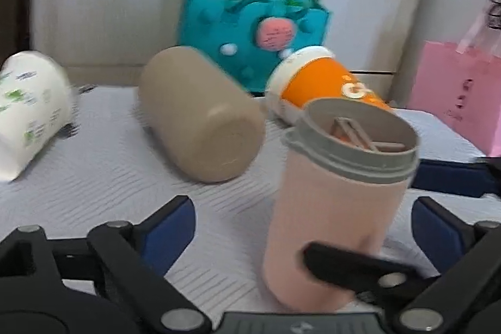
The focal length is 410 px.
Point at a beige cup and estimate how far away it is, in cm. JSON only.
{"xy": [207, 123], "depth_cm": 26.5}
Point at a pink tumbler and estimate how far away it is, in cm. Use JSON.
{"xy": [353, 155], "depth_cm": 16.2}
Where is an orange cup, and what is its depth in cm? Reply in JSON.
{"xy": [310, 74], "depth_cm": 37.0}
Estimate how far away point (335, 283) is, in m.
0.145
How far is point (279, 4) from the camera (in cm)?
76.1
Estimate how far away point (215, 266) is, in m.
0.224
